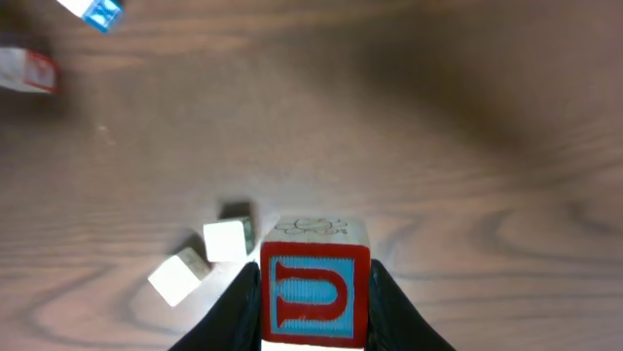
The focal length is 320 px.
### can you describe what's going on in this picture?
a dark gripper at the bottom edge has a block with a red border and a red letter on blue between its fingers. two small pale cubes sit just to the left on a brown wood-grain surface, and a couple more blurry blocks are near the upper left. the right side of the surface is mostly empty, with a soft shadow toward the top.

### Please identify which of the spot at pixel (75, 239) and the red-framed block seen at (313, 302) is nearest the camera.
the red-framed block seen at (313, 302)

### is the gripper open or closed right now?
it's mostly closed, with its dark fingers on either side of a block.

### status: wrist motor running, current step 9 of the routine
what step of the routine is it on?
it's on step 9.

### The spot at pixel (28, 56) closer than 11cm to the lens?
no

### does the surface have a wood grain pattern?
yes, it does

